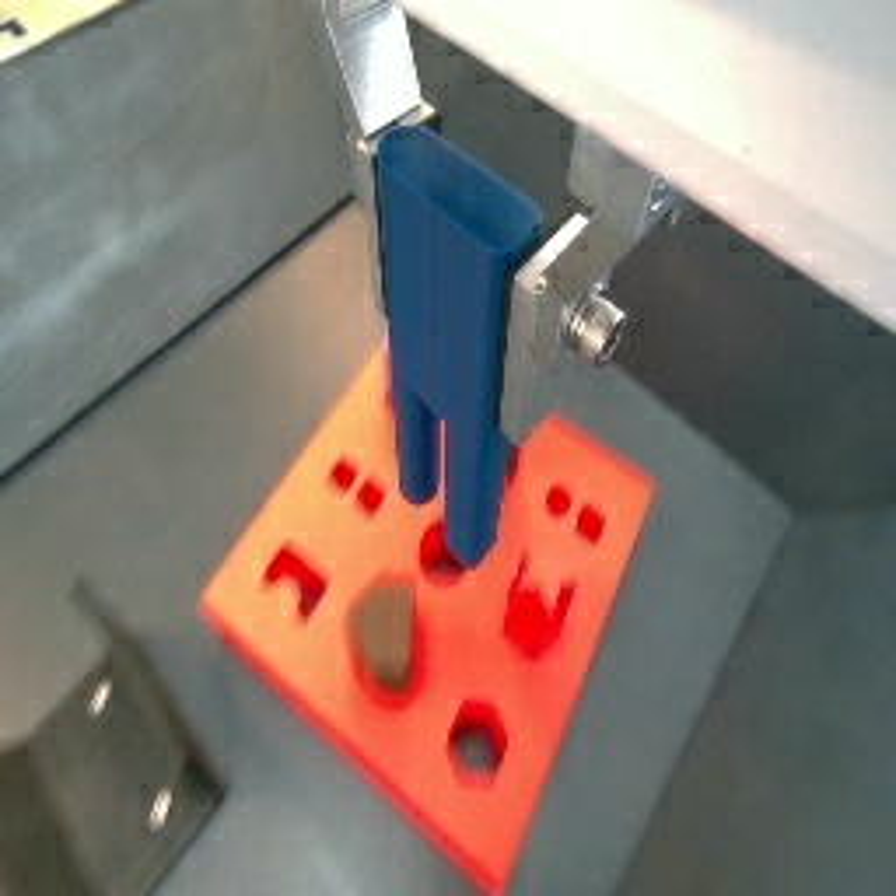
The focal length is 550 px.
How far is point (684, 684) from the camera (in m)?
0.388
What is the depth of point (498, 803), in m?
0.309
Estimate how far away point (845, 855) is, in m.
0.272
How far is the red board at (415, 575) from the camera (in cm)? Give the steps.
Real span ~ 22.5 cm
Endpoints: (285, 483), (576, 689)
Span in pixels = sqrt((576 - 285)**2 + (689 - 483)**2) = 357 px
Distance from the camera = focal length * real span / span in pixels = 550 * 22.5 / 357 = 34.7 cm
